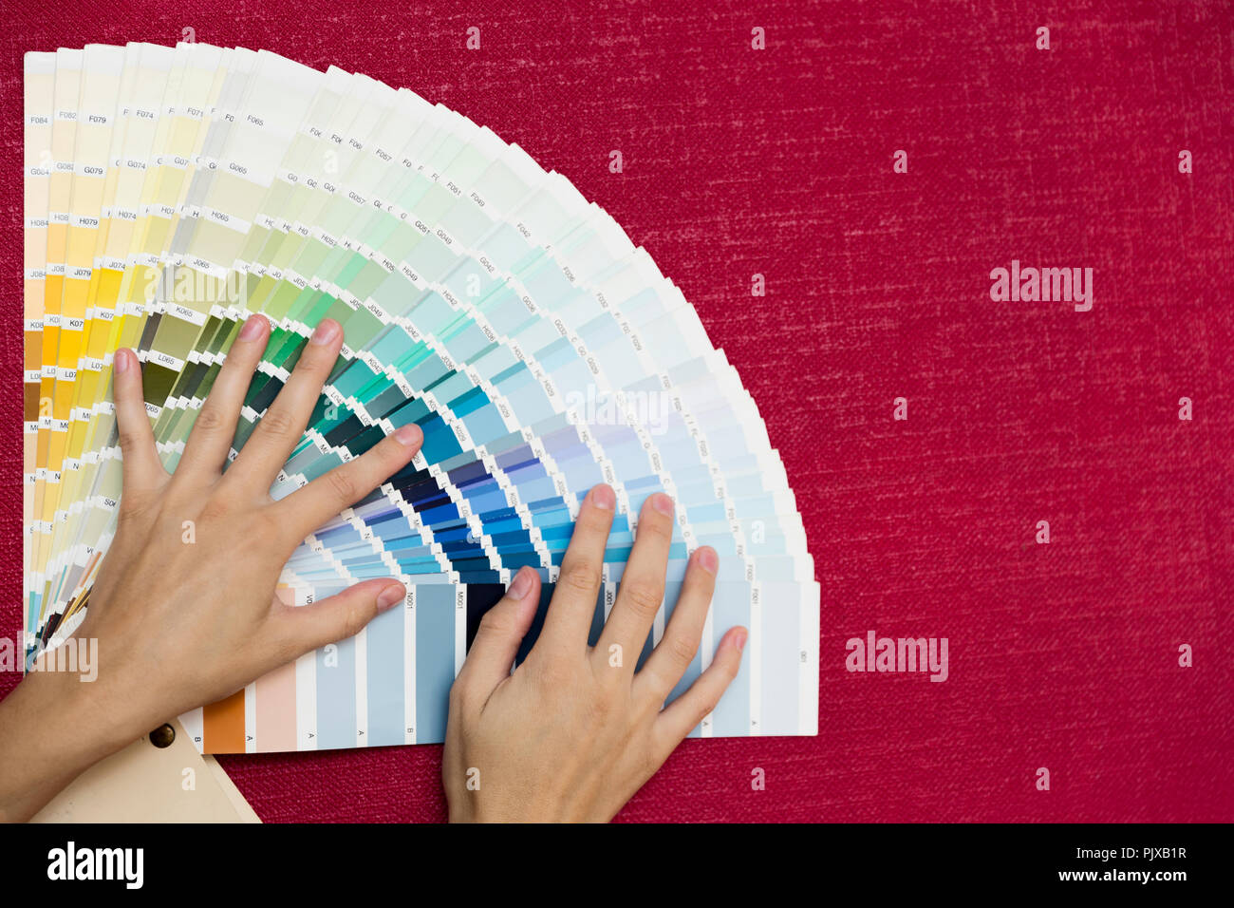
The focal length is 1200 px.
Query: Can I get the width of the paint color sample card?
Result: 29.2 cm
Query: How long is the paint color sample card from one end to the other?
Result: 41.0 cm
